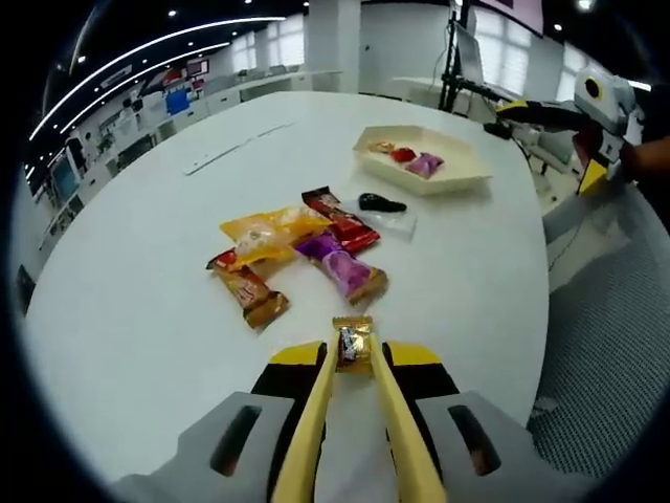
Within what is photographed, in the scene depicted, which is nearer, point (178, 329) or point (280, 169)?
point (178, 329)

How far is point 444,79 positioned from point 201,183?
1.757 metres

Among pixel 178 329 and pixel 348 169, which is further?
pixel 348 169

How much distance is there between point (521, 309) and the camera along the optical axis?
0.155m

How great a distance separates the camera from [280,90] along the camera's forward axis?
2.370 metres

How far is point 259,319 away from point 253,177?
9.04 inches

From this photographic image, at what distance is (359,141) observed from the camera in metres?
0.305

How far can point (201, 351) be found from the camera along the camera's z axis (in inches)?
5.20

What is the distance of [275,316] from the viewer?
158 millimetres

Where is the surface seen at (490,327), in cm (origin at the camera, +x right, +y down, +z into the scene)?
(11.5, 6.5, 14.8)

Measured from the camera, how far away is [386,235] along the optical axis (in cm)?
21.6

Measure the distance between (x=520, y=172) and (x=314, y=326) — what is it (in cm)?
48.3

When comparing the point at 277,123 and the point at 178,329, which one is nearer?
the point at 178,329

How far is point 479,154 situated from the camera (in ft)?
1.245

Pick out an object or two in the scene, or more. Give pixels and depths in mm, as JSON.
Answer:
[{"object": "cream tray", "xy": [461, 180], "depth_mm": 239}, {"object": "small gold-wrapped candy", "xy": [353, 342], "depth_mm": 132}]

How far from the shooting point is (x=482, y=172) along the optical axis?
27.0 cm

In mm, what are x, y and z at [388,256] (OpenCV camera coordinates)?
(34, 7, 199)

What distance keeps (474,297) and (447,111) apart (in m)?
0.957
